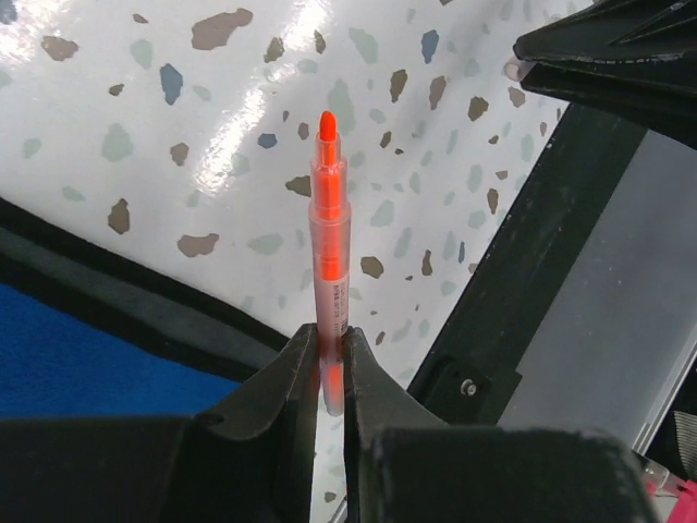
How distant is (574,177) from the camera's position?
1.177 ft

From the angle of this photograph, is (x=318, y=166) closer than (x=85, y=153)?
Yes

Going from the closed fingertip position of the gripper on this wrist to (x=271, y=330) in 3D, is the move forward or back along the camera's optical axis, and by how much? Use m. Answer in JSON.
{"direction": "forward", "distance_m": 0.093}

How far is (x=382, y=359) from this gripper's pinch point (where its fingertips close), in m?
0.159

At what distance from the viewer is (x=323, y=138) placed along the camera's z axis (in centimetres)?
8.3

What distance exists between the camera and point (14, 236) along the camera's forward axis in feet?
0.530

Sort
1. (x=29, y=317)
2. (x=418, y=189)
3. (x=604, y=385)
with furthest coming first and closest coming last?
(x=604, y=385), (x=418, y=189), (x=29, y=317)

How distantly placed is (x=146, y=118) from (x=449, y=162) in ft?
0.602

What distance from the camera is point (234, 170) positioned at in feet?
0.679

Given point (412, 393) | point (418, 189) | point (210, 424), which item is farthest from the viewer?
point (412, 393)

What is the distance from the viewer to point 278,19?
19.9cm

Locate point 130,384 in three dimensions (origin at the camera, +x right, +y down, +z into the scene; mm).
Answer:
(-107, 56, 199)

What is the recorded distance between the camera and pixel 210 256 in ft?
0.696

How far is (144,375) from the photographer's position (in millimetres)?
203

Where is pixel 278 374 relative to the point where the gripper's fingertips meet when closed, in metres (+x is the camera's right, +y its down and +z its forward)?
(-0.010, 0.001, -0.051)

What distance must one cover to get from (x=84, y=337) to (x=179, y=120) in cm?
10.4

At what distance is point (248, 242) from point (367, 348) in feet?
0.407

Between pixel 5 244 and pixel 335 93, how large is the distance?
16.2 cm

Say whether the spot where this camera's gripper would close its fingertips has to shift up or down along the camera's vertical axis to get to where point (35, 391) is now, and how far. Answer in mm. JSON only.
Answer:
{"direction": "down", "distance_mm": 29}

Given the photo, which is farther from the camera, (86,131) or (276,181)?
(276,181)

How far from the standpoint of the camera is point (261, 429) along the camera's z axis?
0.065 metres

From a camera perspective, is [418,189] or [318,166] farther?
[418,189]

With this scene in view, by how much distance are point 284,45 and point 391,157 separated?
0.286 ft

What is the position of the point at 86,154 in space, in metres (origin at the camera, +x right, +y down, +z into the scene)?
(-0.110, -0.045, 0.172)

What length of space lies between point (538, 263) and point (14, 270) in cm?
35.2

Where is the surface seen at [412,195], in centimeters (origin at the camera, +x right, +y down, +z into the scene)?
(3.6, -4.5, 27.3)

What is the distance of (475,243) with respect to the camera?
1.048 feet
